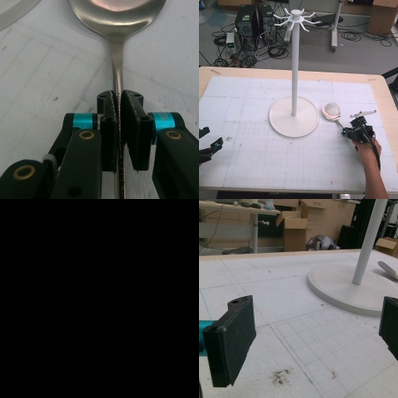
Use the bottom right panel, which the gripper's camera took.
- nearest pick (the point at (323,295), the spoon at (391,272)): point at (323,295)
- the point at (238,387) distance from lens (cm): 16.5
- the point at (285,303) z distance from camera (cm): 29.6
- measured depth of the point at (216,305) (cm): 26.7
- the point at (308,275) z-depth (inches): 14.9
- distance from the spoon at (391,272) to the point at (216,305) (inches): 16.9
